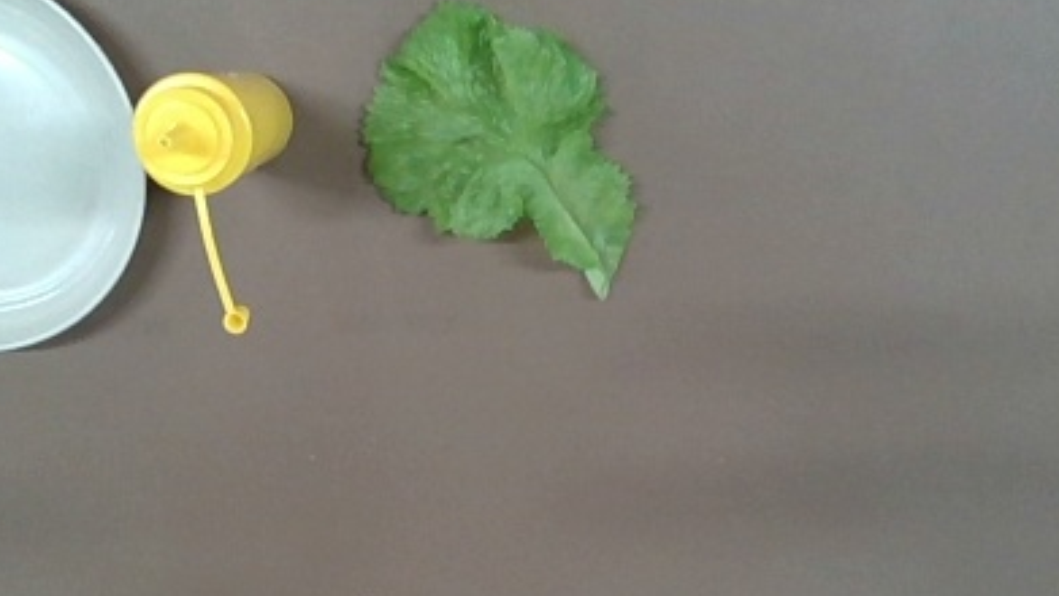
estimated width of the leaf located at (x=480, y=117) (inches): 6
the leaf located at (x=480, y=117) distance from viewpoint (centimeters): 54
